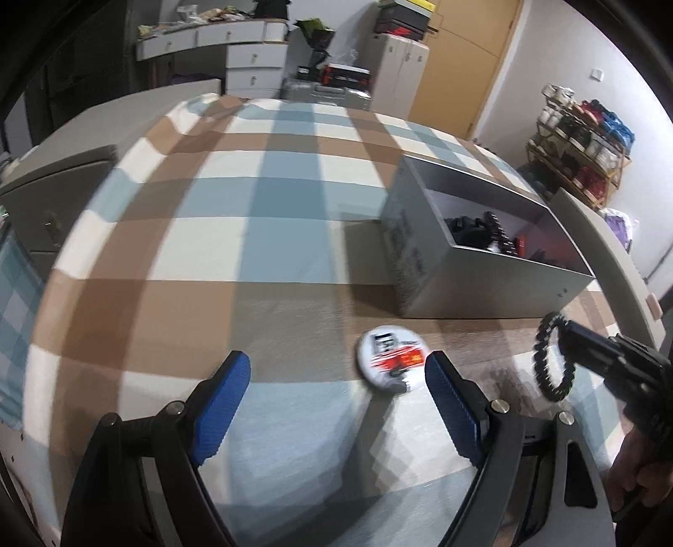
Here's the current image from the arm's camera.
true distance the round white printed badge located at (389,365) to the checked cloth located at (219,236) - 0.143 meters.
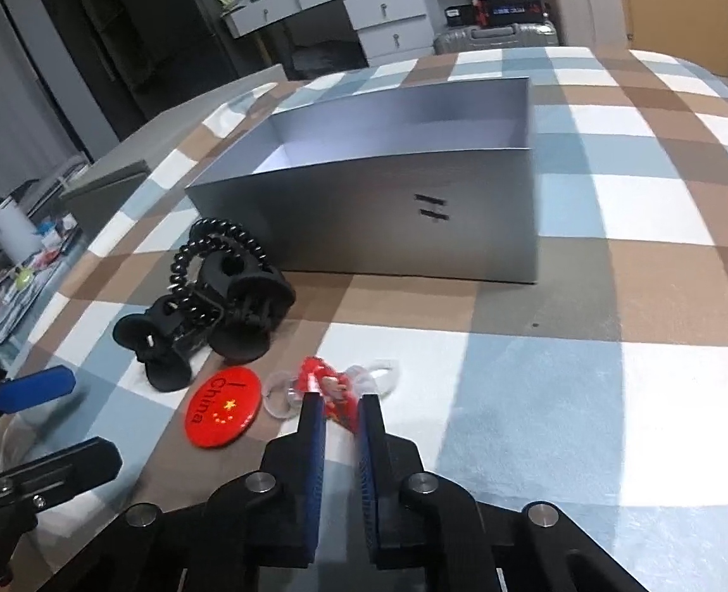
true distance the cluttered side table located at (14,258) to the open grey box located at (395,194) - 1.300 meters.
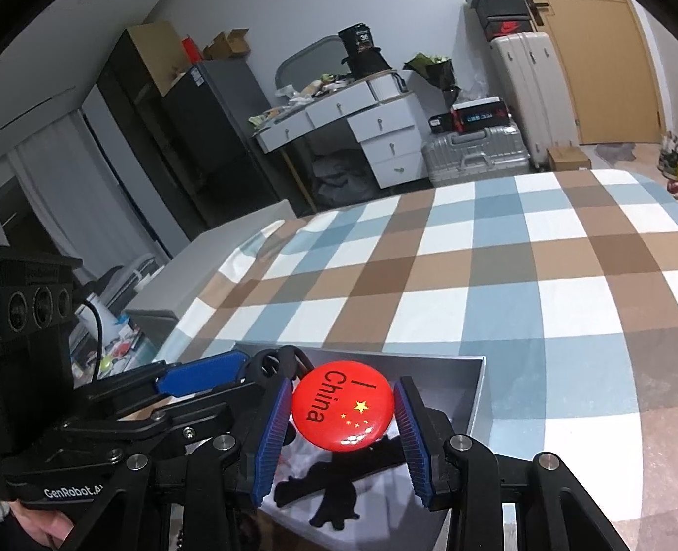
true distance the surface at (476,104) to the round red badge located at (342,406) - 1.330 meters.
